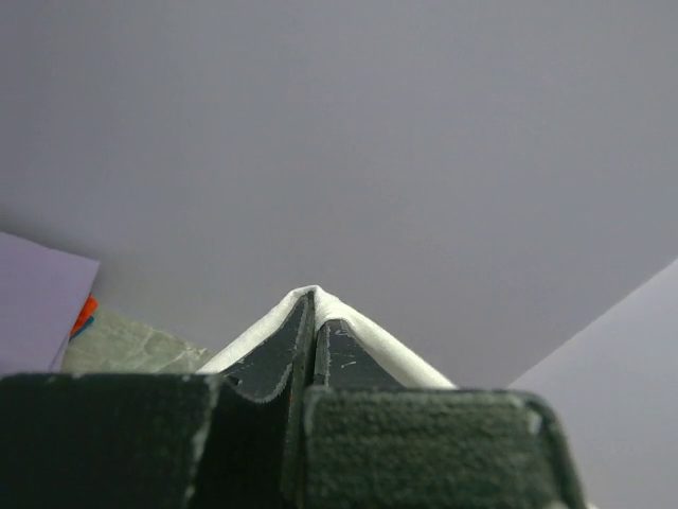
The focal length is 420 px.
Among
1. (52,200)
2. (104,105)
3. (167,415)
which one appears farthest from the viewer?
(52,200)

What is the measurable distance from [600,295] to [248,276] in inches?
29.82

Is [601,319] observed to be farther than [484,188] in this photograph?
Yes

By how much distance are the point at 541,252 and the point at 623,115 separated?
0.27m

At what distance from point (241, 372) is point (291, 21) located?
0.55m

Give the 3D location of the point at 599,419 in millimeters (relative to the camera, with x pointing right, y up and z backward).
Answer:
(535, -331, -838)

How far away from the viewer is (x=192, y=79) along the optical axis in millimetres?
542

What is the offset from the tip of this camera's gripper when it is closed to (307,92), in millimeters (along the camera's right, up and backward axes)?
(-35, 246, -425)

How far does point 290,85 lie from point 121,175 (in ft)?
0.91

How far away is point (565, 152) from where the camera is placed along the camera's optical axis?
2.260ft

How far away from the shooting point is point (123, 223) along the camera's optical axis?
639 millimetres

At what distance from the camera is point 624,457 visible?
0.78 m

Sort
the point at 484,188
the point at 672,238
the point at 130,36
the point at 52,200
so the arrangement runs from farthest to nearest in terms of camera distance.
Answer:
the point at 672,238
the point at 484,188
the point at 52,200
the point at 130,36

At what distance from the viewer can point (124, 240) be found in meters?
0.66

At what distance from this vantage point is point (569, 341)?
96.0 centimetres

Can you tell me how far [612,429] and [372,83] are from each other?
0.80 m

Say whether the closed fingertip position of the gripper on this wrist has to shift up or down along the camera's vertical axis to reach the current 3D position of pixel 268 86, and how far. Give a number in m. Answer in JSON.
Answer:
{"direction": "up", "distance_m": 0.250}

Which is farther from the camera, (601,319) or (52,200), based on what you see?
(601,319)

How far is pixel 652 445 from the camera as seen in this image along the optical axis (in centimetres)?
75.4

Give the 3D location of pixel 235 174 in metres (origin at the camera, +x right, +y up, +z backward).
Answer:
(-0.153, 0.125, -0.624)

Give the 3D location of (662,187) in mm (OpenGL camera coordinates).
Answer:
(606, 131, -764)

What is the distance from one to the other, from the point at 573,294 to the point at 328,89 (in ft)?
2.25

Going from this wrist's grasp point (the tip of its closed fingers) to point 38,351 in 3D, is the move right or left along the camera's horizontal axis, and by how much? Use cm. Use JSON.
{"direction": "left", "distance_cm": 35.6}

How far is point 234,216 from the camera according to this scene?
2.177 ft

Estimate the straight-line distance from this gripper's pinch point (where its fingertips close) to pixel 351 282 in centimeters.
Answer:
62.8

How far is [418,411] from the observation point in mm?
32

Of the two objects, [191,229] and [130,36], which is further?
[191,229]
